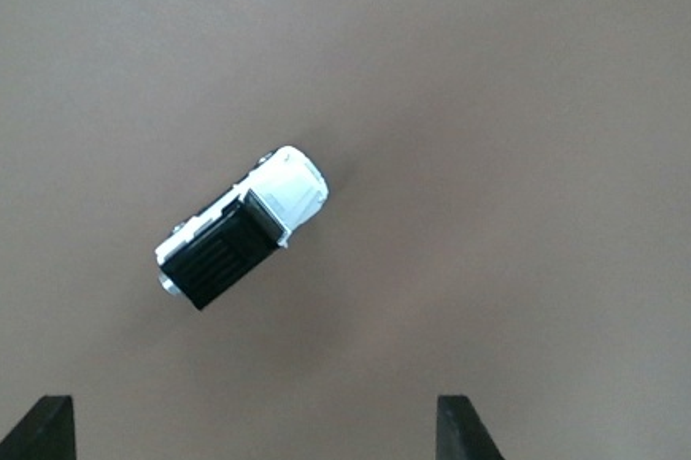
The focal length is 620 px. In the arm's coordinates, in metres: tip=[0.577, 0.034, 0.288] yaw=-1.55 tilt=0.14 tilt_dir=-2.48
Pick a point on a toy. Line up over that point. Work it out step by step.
Toy: pixel (240, 226)
Spot straight below the gripper: (247, 187)
Gap right in the picture: about -0.005 m
Gap up in the picture: about -0.022 m
Picture right, in the arm's axes = (cos(yaw), sin(yaw)) = (cos(-1.55), sin(-1.55)) = (0.021, -1.000)
Picture up, in the arm's axes = (-sin(yaw), cos(yaw)) = (1.000, 0.021)
Move = gap right * picture right + gap up * picture up = -0.005 * (0.021, -1.000) + (-0.022) * (1.000, 0.021) = (-0.022, 0.005) m
Goal = tip + move = (0.577, 0.034) + (-0.022, 0.005) = (0.555, 0.039) m
Length of the move = sqrt((-0.022)^2 + 0.005^2) = 0.023 m
Lined up already (within 0.02 m)? 0.023 >= 0.02, so no
